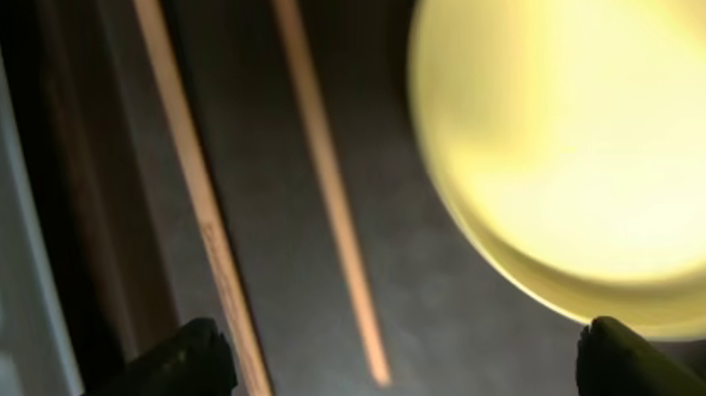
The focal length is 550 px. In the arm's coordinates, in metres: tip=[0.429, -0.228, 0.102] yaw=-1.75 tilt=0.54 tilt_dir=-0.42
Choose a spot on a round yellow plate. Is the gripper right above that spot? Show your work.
Round yellow plate: pixel (652, 85)
Where the gripper would land: (353, 266)
Offset right in the image ≈ 0.117 m
Offset up in the image ≈ 0.070 m
Image right, in the arm's axes = (cos(yaw), sin(yaw)) = (cos(-1.75), sin(-1.75)) = (-0.178, -0.984)
Image up, in the arm's axes = (-sin(yaw), cos(yaw)) = (0.984, -0.178)
Move = offset right × image right + offset up × image up = 0.117 × (-0.178, -0.984) + 0.070 × (0.984, -0.178) = (0.048, -0.128) m
Goal = tip + move = (0.429, -0.228) + (0.048, -0.128) = (0.477, -0.356) m
Distance to move = √(0.048² + (-0.128)²) = 0.137 m
Lined up (within 0.02 m)? 0.137 ≥ 0.02, so no
